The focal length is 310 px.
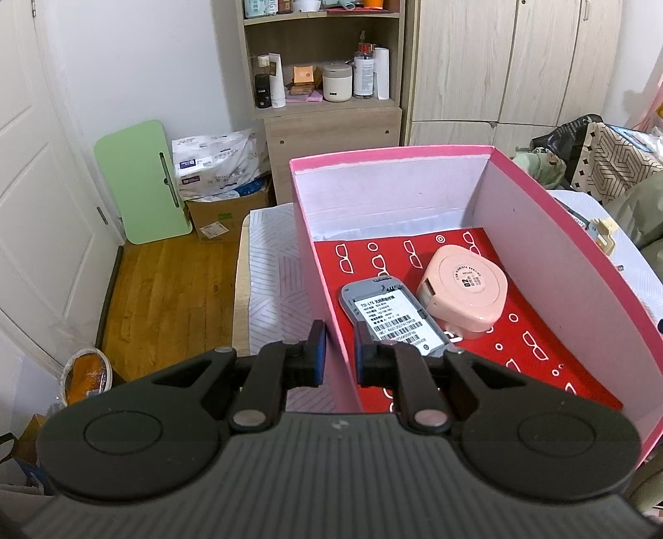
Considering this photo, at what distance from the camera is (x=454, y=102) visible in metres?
0.903

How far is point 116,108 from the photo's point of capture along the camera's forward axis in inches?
37.37

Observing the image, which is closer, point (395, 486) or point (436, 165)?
point (395, 486)

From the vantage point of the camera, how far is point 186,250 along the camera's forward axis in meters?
1.314

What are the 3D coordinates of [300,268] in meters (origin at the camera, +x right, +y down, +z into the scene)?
(-0.034, 0.012, 0.297)

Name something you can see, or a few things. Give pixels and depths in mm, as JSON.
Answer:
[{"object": "box", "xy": [560, 257], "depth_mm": 216}, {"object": "round pink case", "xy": [464, 294], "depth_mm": 232}]

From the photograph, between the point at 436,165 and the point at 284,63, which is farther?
the point at 284,63

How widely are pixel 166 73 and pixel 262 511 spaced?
4.403 ft

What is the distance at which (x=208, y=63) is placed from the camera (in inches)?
37.53

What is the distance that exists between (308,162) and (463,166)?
0.509ft

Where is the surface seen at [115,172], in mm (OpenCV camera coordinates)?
(-986, -372, 1095)

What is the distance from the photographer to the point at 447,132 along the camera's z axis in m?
0.990

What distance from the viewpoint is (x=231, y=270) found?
1230 mm

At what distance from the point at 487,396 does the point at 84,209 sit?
1497 millimetres

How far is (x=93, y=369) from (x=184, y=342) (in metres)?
0.388

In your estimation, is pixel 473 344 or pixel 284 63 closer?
pixel 473 344

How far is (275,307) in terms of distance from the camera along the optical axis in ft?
0.879

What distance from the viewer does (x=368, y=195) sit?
0.279 m
